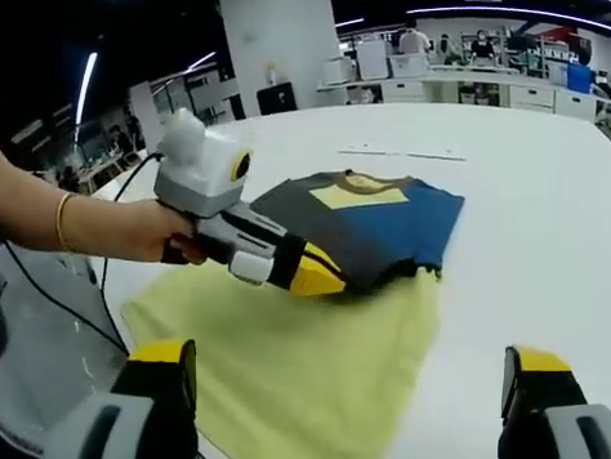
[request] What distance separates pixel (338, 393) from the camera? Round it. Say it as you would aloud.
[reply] eighteen centimetres
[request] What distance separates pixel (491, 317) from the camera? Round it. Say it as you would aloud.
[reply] nineteen centimetres
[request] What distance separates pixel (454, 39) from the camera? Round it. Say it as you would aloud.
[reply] four hundred thirty-six centimetres
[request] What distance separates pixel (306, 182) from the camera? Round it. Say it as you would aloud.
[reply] fifty centimetres
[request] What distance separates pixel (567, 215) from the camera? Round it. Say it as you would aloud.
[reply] twenty-four centimetres
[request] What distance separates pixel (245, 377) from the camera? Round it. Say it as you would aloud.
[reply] twenty-one centimetres
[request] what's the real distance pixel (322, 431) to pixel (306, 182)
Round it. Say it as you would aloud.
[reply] forty-one centimetres
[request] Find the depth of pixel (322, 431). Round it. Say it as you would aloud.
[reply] fifteen centimetres
